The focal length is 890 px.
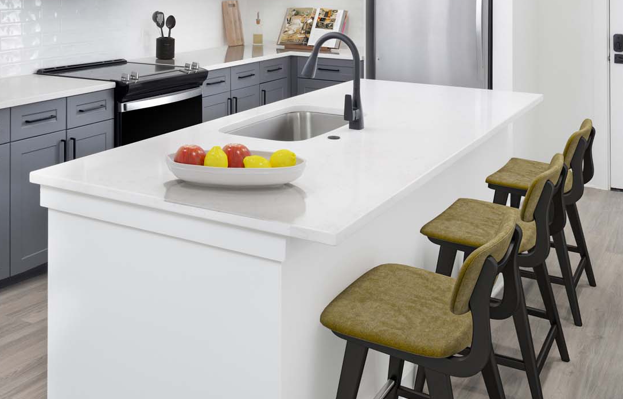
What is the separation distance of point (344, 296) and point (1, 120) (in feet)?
7.04

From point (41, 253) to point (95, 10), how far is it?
1.74 metres

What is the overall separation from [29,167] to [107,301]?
5.73ft

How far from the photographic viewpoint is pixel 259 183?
2.42 metres

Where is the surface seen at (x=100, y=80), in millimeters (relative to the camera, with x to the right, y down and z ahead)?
(-1108, -625, 4564)

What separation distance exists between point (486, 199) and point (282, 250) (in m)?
2.22

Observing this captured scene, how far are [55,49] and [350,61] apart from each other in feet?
7.19

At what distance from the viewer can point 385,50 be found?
20.4 ft

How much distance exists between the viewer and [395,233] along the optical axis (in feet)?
10.2

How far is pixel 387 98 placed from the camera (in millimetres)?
4221

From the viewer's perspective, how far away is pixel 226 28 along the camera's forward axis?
6.72m

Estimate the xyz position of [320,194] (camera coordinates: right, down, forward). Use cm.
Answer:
(2, -2, 245)

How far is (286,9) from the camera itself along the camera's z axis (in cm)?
698

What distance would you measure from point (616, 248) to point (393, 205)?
114 inches

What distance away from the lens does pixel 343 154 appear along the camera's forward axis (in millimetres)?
2977

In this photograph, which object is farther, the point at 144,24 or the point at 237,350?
the point at 144,24

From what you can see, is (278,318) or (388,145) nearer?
(278,318)

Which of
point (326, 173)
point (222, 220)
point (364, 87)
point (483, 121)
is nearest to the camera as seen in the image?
point (222, 220)

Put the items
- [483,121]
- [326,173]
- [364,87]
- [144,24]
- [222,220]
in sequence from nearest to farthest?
[222,220], [326,173], [483,121], [364,87], [144,24]

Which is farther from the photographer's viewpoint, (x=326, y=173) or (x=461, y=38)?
(x=461, y=38)

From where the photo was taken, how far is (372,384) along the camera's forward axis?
118 inches

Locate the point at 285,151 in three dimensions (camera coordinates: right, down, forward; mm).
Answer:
(-75, -137, 2492)

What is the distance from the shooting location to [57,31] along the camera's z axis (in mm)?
4982
